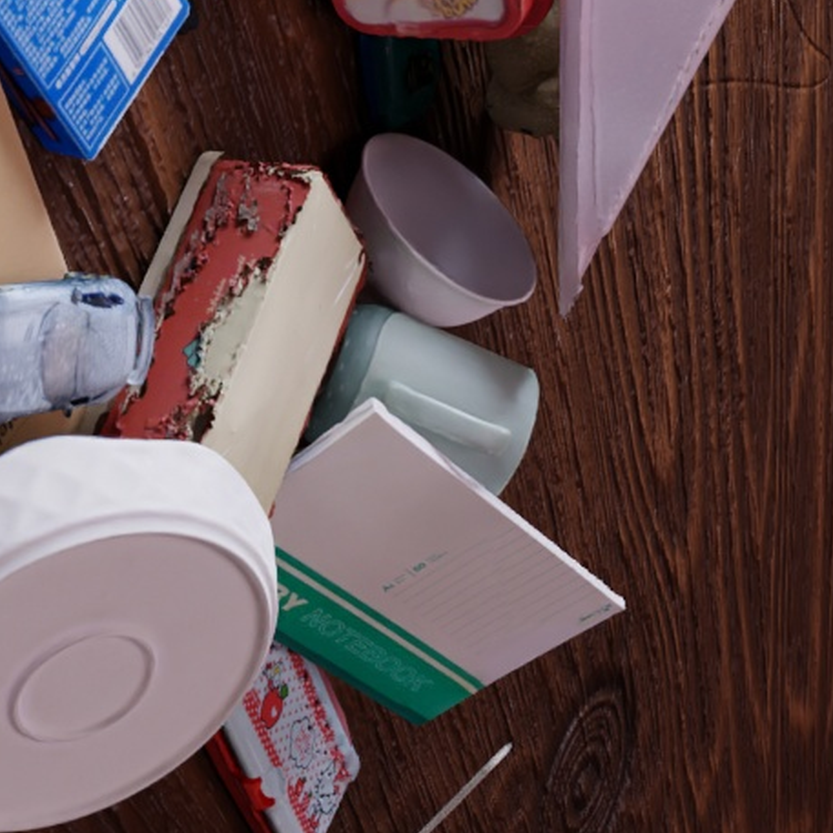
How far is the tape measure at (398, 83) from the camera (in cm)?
88.1
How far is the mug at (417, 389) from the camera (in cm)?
86.0
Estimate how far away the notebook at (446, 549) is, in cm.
87.9
